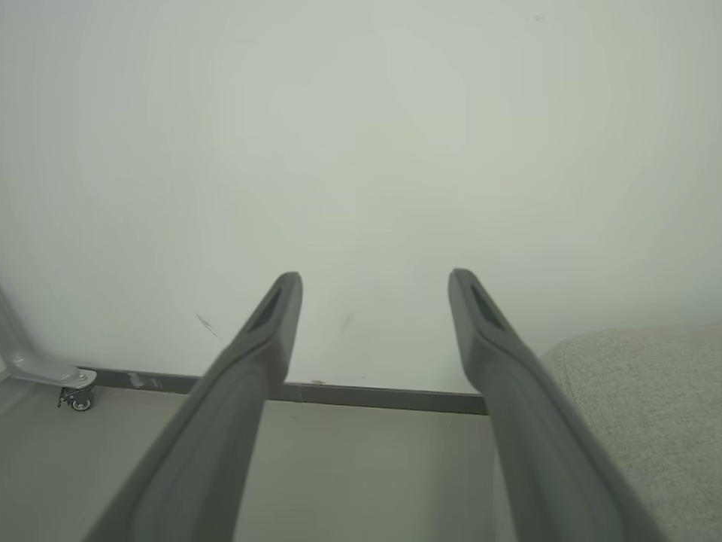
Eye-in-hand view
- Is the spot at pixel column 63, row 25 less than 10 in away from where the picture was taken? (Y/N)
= N.
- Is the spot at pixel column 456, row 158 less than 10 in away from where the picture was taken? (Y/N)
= N.
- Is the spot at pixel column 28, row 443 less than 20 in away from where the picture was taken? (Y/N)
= N.
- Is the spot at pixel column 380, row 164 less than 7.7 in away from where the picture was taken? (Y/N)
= N.
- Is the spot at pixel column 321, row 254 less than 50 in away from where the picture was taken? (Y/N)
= Y.
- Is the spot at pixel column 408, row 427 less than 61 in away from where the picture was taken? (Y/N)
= Y.
